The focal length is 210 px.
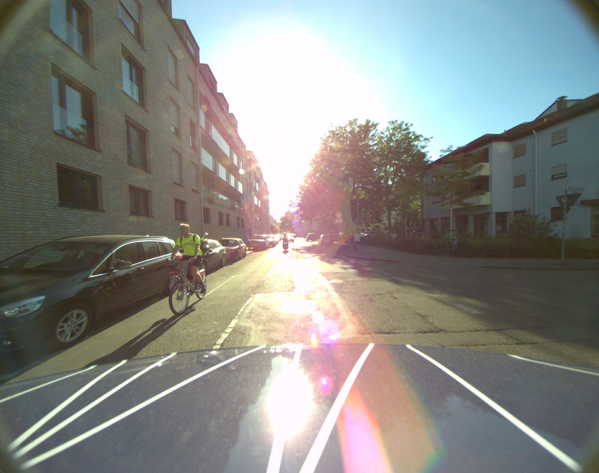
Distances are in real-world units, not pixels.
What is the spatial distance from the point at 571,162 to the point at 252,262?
81.1 feet

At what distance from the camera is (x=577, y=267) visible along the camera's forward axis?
7.66m

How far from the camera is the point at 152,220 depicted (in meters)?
10.2

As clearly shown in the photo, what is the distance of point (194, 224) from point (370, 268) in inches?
465

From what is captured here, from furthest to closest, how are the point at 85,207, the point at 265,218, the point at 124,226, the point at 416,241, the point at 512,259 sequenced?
the point at 265,218, the point at 416,241, the point at 512,259, the point at 124,226, the point at 85,207

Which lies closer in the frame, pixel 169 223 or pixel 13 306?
pixel 13 306

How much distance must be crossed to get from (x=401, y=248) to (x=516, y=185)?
566 inches

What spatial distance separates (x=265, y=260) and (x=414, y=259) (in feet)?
28.6

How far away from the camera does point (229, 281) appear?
789 cm

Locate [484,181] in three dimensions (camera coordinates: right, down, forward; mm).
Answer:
(18997, -5912, 21761)

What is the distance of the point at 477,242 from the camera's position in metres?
10.7

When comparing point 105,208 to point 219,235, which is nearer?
point 105,208

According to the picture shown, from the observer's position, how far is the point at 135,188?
916 cm

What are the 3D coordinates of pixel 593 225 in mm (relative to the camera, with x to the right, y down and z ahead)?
(21380, -967, 15373)

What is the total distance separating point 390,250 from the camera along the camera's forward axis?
15.2 meters

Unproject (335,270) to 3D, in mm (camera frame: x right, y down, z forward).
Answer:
(1427, 1291, 8513)

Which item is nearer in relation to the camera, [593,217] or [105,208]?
[105,208]

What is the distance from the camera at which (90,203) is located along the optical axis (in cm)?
741

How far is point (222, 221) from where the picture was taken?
20323 millimetres

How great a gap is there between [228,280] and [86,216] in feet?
16.6

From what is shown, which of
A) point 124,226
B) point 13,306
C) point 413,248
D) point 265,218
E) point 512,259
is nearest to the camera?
point 13,306

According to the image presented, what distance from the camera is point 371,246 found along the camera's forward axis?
18.6m

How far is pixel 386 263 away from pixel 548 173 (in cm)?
1886
